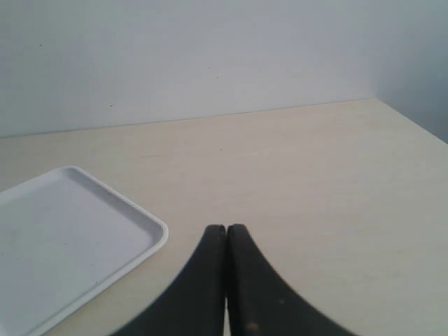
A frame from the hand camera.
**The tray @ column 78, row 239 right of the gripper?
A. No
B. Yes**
A

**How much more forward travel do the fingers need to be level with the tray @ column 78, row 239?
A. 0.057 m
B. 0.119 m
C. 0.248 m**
C

